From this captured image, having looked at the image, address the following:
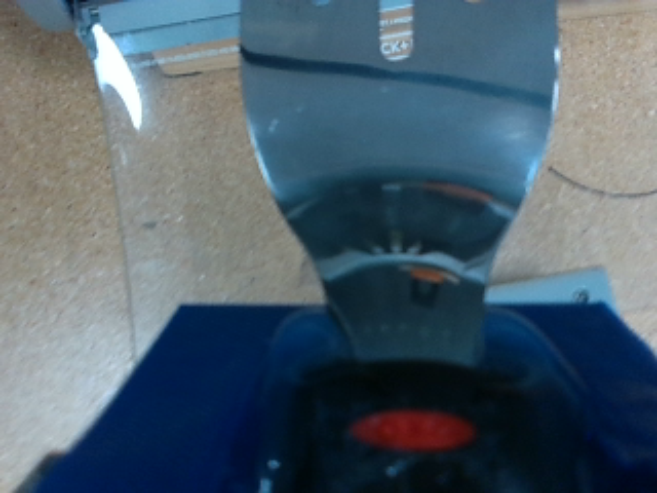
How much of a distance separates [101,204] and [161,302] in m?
0.06

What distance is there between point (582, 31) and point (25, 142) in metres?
0.31

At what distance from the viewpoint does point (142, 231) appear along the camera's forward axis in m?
0.34

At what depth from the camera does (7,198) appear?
0.34 meters

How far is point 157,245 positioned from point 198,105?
0.08 meters

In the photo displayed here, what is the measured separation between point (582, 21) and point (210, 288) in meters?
0.25

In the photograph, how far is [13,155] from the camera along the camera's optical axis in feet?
1.13

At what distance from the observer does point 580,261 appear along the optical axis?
1.092ft

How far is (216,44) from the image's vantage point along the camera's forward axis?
0.28 metres

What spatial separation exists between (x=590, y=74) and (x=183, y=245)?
0.794ft

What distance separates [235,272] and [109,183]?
0.08 metres

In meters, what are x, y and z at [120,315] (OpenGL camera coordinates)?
(-0.114, -0.036, -0.328)

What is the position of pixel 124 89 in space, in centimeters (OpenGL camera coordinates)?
(-11.4, 8.3, -33.4)

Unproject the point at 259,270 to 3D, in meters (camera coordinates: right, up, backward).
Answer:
(-0.042, -0.013, -0.332)

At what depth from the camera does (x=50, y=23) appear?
276 mm

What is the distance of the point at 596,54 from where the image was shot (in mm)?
353

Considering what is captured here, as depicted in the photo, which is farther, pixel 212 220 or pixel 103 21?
pixel 212 220

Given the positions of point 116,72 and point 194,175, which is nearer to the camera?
point 116,72

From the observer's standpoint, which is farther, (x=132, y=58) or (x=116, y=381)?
(x=116, y=381)

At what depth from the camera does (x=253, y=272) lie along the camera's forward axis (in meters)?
0.33

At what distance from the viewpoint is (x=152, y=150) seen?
343 millimetres
